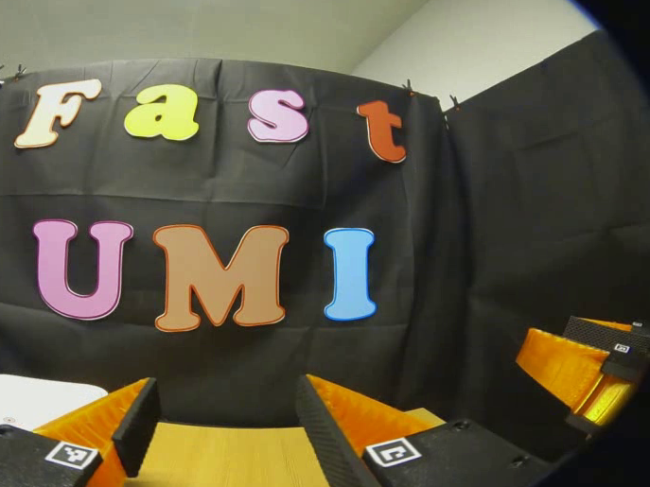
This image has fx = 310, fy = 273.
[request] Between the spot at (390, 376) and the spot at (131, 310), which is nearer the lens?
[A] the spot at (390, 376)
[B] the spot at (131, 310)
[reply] B
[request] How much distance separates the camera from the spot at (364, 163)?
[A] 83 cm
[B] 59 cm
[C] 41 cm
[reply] A
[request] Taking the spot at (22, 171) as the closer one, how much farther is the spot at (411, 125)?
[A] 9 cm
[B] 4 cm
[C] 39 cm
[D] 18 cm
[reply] C
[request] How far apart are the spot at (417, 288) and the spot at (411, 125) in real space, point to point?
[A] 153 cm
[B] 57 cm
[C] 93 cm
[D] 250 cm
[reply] B
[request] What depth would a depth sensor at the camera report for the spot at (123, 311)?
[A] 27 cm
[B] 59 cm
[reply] B
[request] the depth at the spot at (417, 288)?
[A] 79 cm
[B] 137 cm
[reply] A
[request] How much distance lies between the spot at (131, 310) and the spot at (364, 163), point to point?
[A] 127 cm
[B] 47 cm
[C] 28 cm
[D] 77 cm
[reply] D
